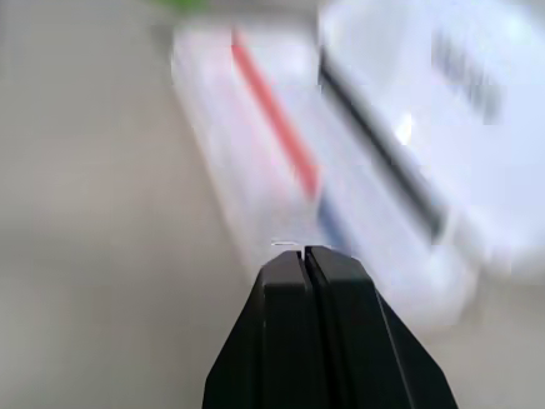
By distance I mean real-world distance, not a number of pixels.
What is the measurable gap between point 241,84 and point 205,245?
0.104 meters

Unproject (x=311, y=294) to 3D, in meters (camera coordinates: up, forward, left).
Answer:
(-0.013, 0.073, -0.006)

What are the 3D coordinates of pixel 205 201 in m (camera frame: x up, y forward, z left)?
(0.001, 0.230, 0.031)

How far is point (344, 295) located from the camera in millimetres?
71

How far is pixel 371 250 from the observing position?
20.8 centimetres

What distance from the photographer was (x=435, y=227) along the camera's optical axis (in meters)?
0.215

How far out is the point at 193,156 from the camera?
0.812 ft

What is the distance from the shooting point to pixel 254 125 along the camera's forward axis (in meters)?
0.254

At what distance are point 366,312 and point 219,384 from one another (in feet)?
0.074

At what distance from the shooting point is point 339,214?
0.220 metres

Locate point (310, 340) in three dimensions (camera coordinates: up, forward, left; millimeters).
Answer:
(-18, 65, -5)

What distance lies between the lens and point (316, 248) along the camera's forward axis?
8.6cm

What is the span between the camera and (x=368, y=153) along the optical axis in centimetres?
24.2

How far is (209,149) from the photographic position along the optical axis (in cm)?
24.7
